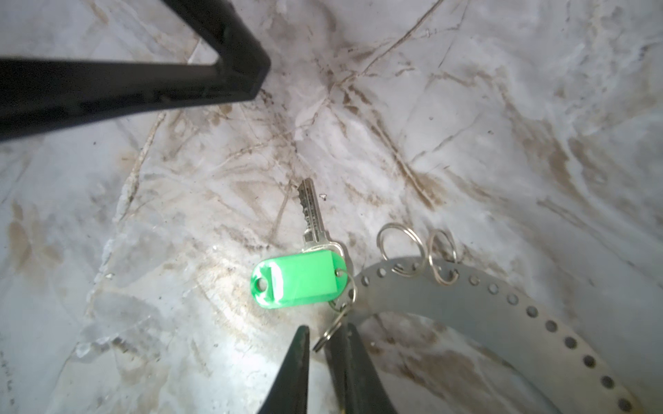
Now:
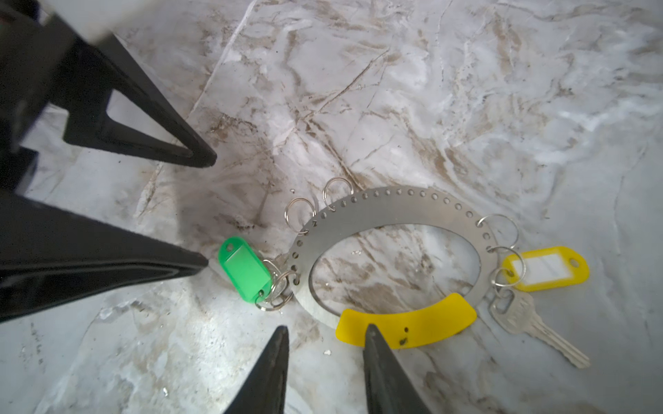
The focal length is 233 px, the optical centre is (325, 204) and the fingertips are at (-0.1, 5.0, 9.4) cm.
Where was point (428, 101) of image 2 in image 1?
[541, 57]
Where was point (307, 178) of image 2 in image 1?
[345, 178]
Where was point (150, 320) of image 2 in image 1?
[135, 366]
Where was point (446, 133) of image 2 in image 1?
[571, 112]
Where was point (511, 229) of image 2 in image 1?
out of view
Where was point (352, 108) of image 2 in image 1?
[415, 67]
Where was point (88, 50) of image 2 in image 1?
out of view
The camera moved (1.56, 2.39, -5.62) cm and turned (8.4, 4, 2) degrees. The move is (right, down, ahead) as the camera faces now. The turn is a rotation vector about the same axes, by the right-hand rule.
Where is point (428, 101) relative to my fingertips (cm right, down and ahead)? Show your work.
Same point in image 1: (541, 57)
Lens distortion: small
With the camera's turn undone = (541, 57) rotated by (-8.4, -4, -2) degrees = (494, 101)
Shift in x = 494 − 428 = 66 px
Pixels from centre = 494 − 325 = 169 px
Depth = (focal length × move right − pixels from centre × move ahead) ÷ shift = (233 × 1.56 − 169 × (-5.62)) ÷ 66 = (363.48 − (-949.78)) ÷ 66 = 1313.26 ÷ 66 = 19.9 cm
Right of the camera ≈ 8.7 cm
Down from the camera ≈ -8.2 cm
Offset = (right, down, depth) − fingertips = (8.7, -8.2, 19.9) − (-0.1, 5.0, 9.4) = (8.8, -13.2, 10.5) cm
Between the fingers? no
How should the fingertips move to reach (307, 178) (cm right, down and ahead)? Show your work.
Same point in image 1: (345, 178)
Lens distortion: small
With the camera's turn undone = (345, 178) rotated by (-8.4, -4, -2) degrees = (328, 212)
Shift in y = 212 − 178 = 34 px
Pixels from centre = 212 − 204 = 8 px
Depth = (focal length × move down − pixels from centre × move ahead) ÷ shift = (233 × 2.39 − 8 × (-5.62)) ÷ 34 = (556.87 − (-44.96)) ÷ 34 = 601.83 ÷ 34 = 17.7 cm
Right of the camera = (x − centre x) × depth ÷ focal length = (307 − 325) × 17.7 ÷ 233 = -1.4 cm
Down from the camera = (y − centre y) × depth ÷ focal length = (178 − 204) × 17.7 ÷ 233 = -2.0 cm
Offset = (right, down, depth) − fingertips = (-1.4, -2.0, 17.7) − (-0.1, 5.0, 9.4) = (-1.3, -7.0, 8.3) cm
Between the fingers? no
